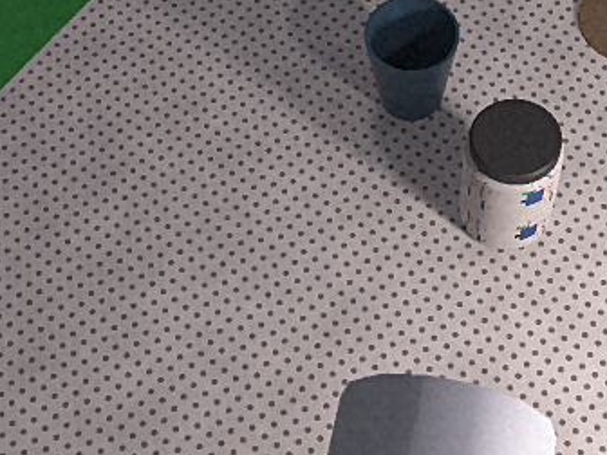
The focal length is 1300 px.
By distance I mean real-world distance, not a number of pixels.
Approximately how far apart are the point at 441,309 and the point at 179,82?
0.329 meters

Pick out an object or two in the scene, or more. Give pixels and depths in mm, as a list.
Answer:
- cup (410, 46): 1166 mm
- jar (510, 174): 996 mm

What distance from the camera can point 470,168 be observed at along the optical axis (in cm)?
102.3

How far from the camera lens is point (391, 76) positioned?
109.6cm

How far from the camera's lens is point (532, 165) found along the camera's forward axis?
39.31 inches

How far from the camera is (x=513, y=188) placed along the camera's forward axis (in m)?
1.010

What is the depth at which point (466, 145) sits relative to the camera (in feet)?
3.382

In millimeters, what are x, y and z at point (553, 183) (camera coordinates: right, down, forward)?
(198, -35, 1026)

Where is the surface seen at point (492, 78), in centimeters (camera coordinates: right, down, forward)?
(17.3, -13.6, 118.6)

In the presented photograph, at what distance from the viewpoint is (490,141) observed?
3.315ft

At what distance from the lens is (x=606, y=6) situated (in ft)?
3.965

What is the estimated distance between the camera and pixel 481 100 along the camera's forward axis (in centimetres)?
117.6
